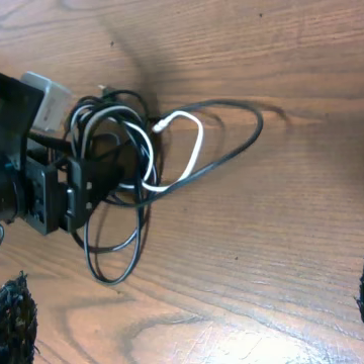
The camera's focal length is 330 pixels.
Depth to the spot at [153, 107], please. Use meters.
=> 0.383m
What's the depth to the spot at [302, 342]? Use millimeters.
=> 244mm
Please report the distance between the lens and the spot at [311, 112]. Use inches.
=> 11.3in
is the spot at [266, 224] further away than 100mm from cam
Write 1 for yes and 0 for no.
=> 1
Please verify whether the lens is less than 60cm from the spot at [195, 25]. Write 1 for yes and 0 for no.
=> 1
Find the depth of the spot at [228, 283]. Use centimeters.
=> 28.4cm
